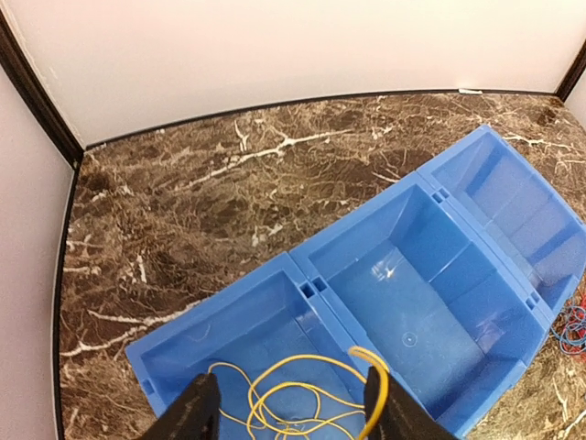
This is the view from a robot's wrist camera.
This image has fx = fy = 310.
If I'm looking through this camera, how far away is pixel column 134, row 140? ~0.477 m.
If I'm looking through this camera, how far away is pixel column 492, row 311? ~0.258 m.
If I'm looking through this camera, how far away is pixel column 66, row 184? ~0.473 m.
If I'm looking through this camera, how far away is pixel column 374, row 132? ~0.469 m.
